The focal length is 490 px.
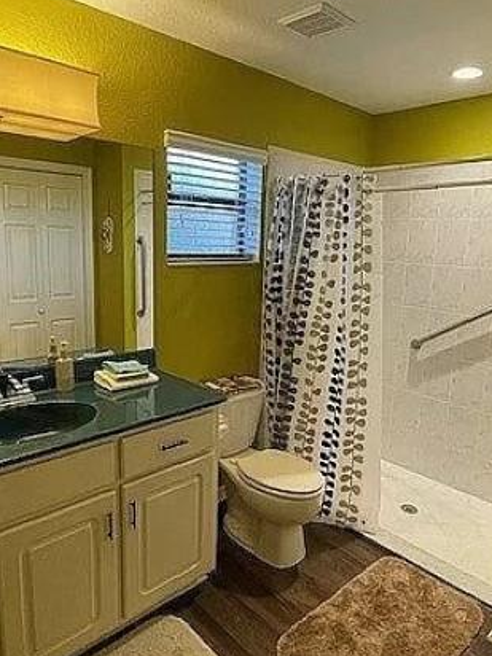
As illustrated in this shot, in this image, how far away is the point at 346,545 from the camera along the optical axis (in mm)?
2411

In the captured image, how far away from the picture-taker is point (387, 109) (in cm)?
298

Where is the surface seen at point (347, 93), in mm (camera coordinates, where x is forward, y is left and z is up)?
(2713, -573, 1320)

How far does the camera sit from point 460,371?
2.92m

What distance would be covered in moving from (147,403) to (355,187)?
1.39m

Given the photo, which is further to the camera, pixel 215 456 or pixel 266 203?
pixel 266 203

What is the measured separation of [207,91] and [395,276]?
1.68 meters

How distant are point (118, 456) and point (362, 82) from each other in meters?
2.17

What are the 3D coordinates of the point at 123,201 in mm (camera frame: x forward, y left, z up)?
(2076, 520, 541)

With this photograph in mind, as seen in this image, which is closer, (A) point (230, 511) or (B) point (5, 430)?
(B) point (5, 430)

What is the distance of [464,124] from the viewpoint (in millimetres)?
2686

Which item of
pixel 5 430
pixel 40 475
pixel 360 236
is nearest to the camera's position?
pixel 40 475

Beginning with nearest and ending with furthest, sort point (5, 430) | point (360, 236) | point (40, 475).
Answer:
point (40, 475) < point (5, 430) < point (360, 236)

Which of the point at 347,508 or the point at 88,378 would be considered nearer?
the point at 88,378

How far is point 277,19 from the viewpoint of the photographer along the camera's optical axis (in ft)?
6.10

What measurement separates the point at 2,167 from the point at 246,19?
3.54 ft

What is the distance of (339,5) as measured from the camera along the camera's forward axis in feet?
5.65

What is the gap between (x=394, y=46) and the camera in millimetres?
2049

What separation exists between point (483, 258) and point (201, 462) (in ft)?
6.54

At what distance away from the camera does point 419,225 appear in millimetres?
3029

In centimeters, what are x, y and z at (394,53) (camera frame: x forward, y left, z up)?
(212, -65, 121)

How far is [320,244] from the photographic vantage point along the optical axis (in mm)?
2481

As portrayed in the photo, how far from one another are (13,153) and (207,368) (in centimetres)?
134
